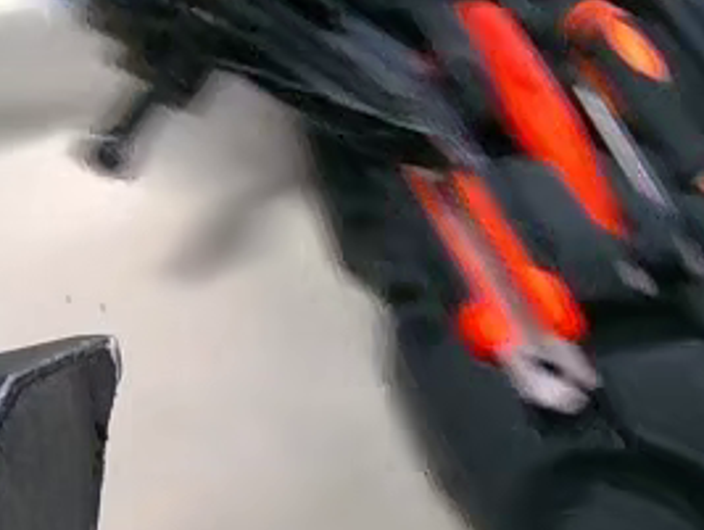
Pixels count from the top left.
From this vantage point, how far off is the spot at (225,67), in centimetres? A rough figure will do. It's about 28 cm away.
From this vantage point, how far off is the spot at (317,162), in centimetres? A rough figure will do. It's about 30 cm away.
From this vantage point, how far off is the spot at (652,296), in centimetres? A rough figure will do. It's about 27 cm away.
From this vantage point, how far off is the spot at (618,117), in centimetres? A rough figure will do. It's about 32 cm away.
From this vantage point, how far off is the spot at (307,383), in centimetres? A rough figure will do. It's about 26 cm away.
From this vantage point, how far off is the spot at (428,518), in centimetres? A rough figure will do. It's about 23 cm away.
